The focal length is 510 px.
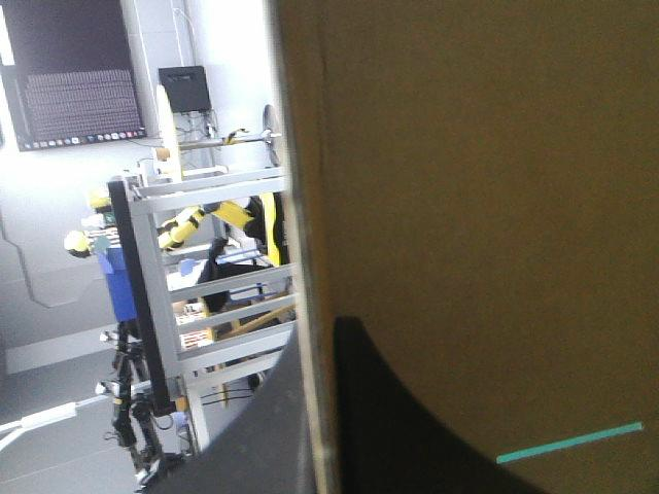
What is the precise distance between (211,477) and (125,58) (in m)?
4.73

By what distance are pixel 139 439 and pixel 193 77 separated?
11.223 feet

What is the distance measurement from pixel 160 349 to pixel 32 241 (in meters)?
3.38

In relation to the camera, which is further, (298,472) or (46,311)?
(46,311)

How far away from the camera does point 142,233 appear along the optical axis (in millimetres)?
1494

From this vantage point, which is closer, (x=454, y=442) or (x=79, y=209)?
(x=454, y=442)

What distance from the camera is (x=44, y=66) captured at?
4060mm

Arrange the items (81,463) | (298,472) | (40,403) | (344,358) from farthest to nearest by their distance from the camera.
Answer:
(40,403) → (81,463) → (344,358) → (298,472)

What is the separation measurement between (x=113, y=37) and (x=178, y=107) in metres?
0.73

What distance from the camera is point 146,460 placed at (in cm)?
180.7

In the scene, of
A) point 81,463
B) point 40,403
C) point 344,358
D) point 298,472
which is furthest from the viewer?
point 40,403

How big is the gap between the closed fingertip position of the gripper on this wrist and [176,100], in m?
4.71

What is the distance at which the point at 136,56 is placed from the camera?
4316mm

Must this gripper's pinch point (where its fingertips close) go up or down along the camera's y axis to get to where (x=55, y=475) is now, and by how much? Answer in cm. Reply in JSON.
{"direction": "down", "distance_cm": 161.1}

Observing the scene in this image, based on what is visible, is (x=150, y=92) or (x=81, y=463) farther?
(x=150, y=92)

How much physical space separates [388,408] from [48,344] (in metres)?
5.22

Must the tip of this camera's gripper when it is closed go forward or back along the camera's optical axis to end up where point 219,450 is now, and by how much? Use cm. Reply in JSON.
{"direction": "back", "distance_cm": 5.1}

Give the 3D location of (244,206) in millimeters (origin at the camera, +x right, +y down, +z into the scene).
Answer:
(-602, -115, 3781)

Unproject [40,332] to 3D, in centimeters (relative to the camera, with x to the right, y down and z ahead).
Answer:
(-250.4, 98.0, 452.4)

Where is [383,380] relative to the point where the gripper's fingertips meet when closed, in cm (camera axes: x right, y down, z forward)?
(0.8, -0.4, -3.3)

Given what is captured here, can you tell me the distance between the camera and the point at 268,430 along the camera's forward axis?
0.07 metres

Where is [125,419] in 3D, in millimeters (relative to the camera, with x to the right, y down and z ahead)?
(-688, 680, 1766)

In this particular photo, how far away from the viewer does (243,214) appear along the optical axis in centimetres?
374.4

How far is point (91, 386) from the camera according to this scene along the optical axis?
4245 mm

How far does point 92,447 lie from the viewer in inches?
137.87

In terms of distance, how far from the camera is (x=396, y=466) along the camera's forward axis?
0.06 metres

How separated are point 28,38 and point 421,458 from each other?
4768mm
